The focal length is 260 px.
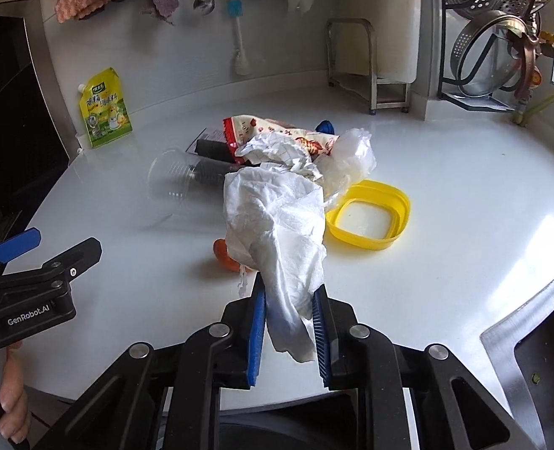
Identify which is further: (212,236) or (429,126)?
(429,126)

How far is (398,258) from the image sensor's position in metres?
0.189

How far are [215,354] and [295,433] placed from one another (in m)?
0.155

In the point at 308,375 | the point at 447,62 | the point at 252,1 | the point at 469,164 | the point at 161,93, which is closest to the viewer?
the point at 308,375

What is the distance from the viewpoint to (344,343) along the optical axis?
0.243 feet

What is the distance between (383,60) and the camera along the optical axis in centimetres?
30.9

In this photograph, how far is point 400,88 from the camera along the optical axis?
0.374 metres

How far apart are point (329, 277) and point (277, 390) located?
9.0 cm

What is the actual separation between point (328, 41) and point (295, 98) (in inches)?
6.53

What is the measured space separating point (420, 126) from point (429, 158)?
111mm

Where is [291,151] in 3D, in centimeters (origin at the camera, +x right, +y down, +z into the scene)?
(1.2, -6.2, 21.3)

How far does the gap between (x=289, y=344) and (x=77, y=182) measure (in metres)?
0.508

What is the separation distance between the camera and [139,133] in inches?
19.87

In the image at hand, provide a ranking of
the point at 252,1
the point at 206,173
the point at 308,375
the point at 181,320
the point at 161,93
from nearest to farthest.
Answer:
the point at 308,375
the point at 181,320
the point at 206,173
the point at 252,1
the point at 161,93

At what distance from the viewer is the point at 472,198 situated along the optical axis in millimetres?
223

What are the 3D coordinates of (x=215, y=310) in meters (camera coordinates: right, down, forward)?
(-0.045, 0.063, 0.179)

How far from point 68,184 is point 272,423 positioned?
535mm

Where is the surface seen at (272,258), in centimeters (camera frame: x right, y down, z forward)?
(-0.2, 1.4, 10.6)

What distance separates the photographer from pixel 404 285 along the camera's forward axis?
171 mm

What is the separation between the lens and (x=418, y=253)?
0.189 m

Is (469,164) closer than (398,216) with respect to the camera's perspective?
No

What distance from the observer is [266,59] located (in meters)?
0.501

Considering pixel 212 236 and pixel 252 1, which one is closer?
pixel 212 236
